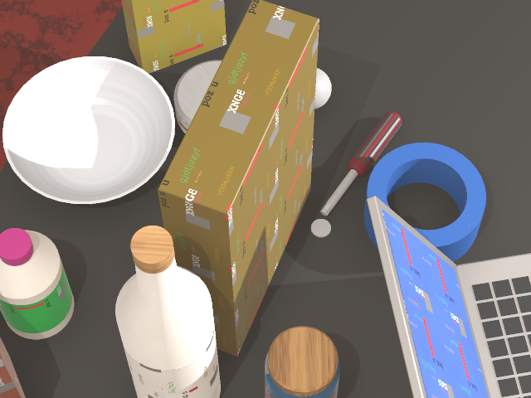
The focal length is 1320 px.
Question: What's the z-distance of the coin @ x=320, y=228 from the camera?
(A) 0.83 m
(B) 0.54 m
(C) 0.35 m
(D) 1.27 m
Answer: (D)

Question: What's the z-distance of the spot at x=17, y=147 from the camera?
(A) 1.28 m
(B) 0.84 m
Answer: (A)

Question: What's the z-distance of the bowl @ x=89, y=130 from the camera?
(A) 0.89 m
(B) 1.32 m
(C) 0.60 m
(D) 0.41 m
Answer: (B)

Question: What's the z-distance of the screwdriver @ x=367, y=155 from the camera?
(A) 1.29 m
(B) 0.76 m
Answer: (A)

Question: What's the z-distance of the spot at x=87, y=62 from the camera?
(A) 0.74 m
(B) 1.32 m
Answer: (B)

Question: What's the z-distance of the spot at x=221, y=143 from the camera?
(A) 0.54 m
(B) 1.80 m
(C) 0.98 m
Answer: (C)

